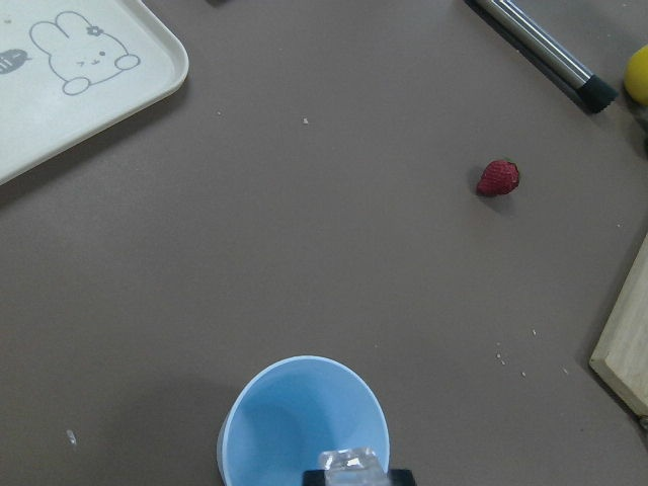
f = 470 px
Input: Does the strawberry fit in 2 inches of space side to side? Reply YES or NO.
Output: YES
